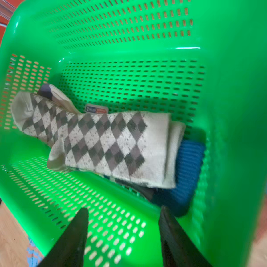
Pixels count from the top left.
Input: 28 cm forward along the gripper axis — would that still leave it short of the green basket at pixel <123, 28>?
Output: nope
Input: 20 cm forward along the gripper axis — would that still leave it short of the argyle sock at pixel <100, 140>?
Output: nope
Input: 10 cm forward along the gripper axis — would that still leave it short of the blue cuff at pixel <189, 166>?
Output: nope
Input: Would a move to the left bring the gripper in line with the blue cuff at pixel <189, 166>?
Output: nope
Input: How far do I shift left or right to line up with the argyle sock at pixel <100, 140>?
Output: left 3.4 cm
